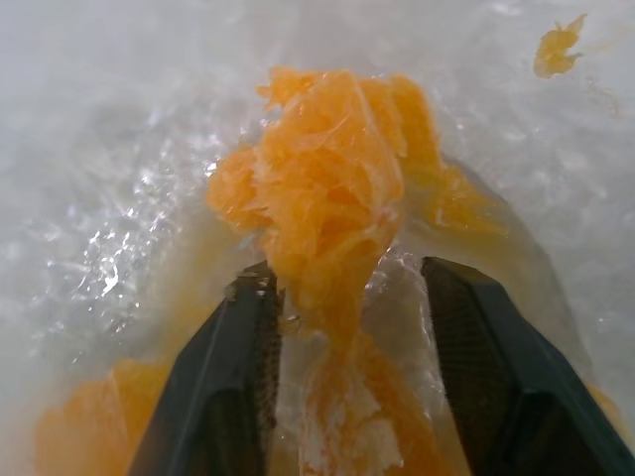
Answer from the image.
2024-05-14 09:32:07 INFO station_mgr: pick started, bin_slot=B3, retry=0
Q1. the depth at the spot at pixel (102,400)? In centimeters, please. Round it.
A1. About 9cm.

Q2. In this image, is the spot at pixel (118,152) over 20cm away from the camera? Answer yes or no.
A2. no

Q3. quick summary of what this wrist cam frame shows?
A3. Two dark gripper fingers are on either side of a wet, pulpy orange piece on a shiny whitish surface, with more orange bits around it.

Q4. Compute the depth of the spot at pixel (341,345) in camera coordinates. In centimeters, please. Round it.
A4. I'd estimate 9cm.

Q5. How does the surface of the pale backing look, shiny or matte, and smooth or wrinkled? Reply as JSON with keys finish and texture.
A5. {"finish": "shiny", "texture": "wrinkled"}

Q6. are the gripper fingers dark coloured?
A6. Yes, they're dark.

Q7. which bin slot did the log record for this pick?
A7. The log recorded bin slot B3.

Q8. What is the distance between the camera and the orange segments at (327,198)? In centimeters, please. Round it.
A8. Its depth is about 8cm.

